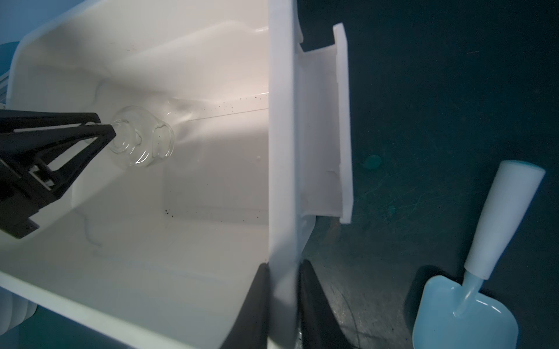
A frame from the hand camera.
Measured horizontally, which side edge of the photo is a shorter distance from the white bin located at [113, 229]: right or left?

Left.

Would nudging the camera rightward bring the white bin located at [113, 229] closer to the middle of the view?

No.

